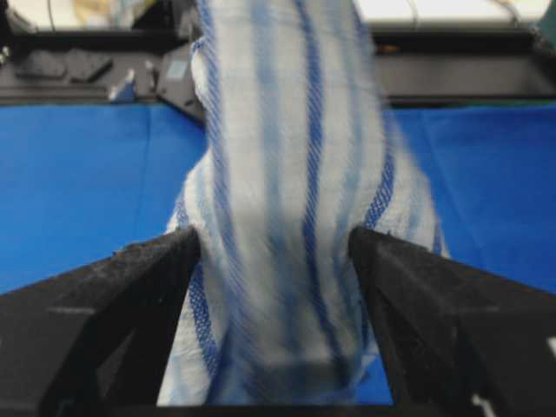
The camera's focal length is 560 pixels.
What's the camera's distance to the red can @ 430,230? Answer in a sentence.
I can't see the red can here.

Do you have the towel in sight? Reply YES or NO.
YES

